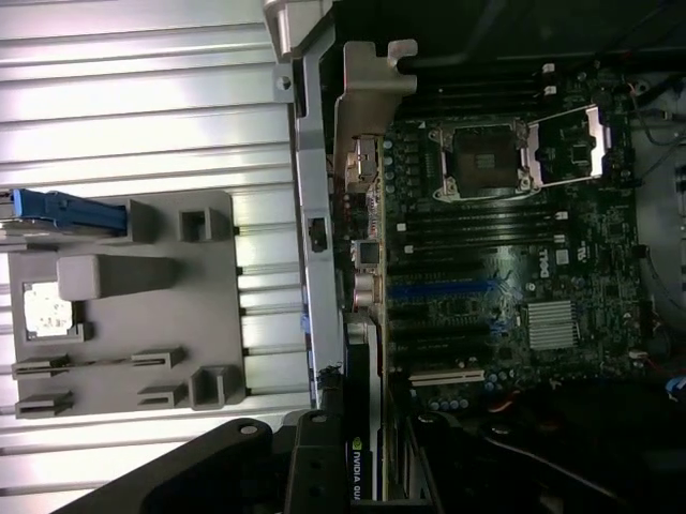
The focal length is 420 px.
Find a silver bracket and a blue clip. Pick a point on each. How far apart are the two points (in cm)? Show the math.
Silver bracket: at (375, 86), depth ≈ 13.2 cm
Blue clip: at (68, 211), depth ≈ 28.8 cm
Offset in the image plane ≈ 20.0 cm
Depth offset = 28.8 - 13.2 = 15.6 cm
Straight-line distance = √(offset in the image plane² + depth offset²) = √(20.0² + 15.6²) = 25.4 cm
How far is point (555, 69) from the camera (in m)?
0.383
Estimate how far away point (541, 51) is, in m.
0.379
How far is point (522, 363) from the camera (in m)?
0.396
